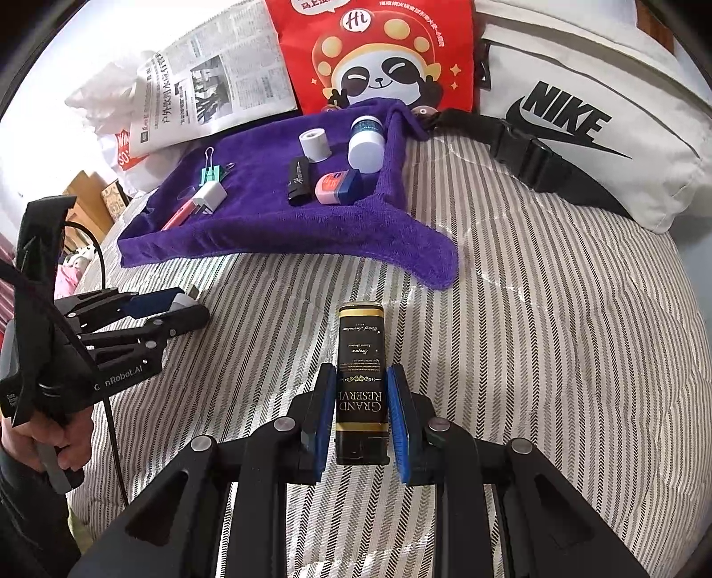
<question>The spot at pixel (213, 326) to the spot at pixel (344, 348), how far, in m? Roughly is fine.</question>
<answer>approximately 0.12 m</answer>
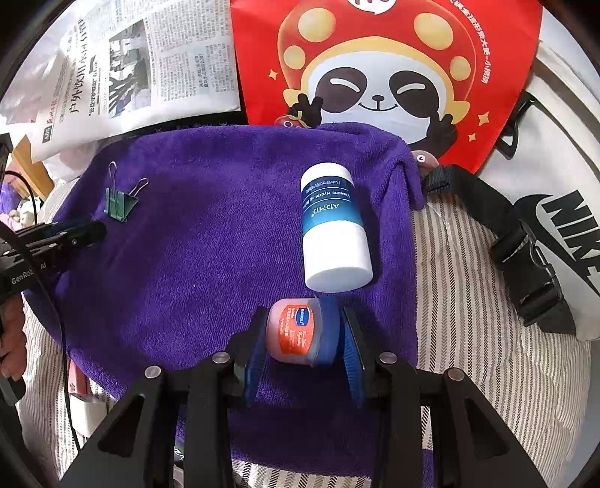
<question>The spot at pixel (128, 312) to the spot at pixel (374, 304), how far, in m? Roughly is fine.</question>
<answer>approximately 0.16 m</answer>
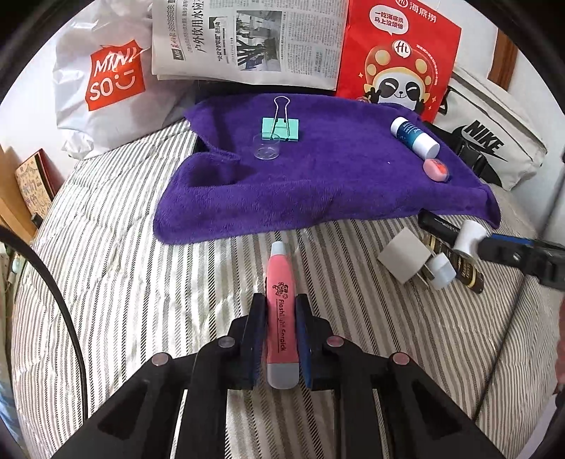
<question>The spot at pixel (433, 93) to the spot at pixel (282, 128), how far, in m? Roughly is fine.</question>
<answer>approximately 0.32 m</answer>
